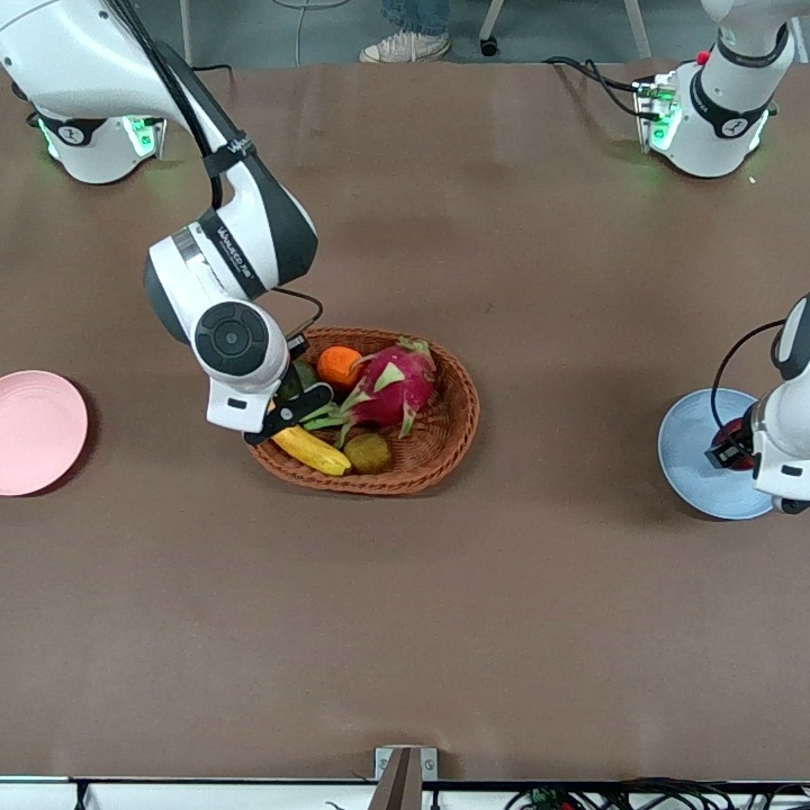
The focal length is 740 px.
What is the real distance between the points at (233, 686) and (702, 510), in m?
0.694
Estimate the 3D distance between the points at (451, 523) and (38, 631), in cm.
59.6
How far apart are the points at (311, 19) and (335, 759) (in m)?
2.348
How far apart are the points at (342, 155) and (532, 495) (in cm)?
67.3
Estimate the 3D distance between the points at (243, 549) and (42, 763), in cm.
36.9
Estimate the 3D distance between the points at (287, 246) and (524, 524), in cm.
55.4
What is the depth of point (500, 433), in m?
1.121
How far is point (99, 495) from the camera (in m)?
1.098
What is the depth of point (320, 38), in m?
2.453
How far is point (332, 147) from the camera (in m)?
1.299
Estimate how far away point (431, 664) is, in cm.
100.8
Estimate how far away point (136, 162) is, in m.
1.294
